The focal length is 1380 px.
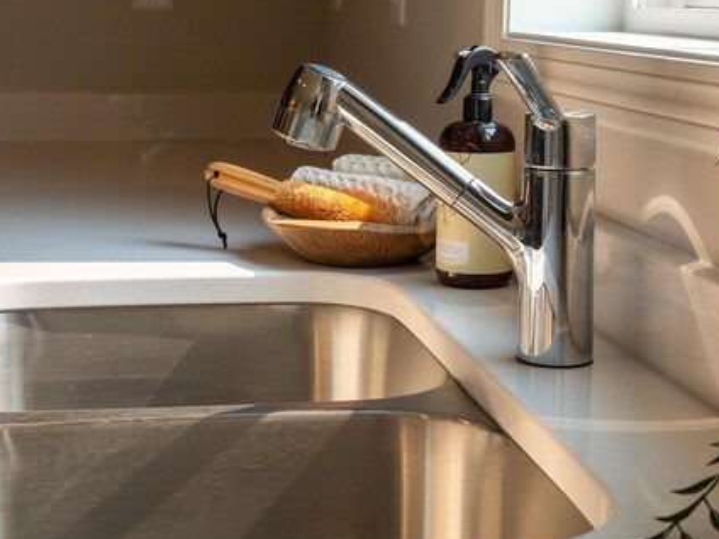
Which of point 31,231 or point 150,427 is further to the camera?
point 31,231

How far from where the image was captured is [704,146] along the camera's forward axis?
1.06m

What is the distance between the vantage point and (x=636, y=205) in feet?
3.96

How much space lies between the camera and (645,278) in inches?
44.7

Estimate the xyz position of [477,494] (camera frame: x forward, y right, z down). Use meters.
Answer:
(1.06, 0.09, 0.17)

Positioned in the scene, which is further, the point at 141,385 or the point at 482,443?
the point at 141,385

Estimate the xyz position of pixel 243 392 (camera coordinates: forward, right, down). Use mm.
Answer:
(1493, -125, 133)

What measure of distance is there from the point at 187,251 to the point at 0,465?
1.76 feet

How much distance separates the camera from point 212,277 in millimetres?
1421

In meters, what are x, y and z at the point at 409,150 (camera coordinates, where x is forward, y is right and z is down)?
(1.09, 0.04, -0.09)

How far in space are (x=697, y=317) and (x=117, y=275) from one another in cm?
63

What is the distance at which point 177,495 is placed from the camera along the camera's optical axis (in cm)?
114

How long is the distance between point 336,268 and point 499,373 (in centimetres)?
42

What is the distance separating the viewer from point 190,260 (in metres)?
1.51

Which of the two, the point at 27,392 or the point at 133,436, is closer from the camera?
the point at 133,436

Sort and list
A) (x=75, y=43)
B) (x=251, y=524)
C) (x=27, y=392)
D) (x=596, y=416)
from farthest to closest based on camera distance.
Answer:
(x=75, y=43) → (x=27, y=392) → (x=251, y=524) → (x=596, y=416)

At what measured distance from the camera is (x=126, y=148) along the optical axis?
2492 mm

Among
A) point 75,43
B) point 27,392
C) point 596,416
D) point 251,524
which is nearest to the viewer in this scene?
point 596,416

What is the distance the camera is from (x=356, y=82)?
7.60 ft

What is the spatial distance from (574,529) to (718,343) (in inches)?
7.9

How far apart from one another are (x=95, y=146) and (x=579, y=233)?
158cm

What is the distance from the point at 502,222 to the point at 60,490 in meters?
0.41

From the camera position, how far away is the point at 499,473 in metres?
1.04
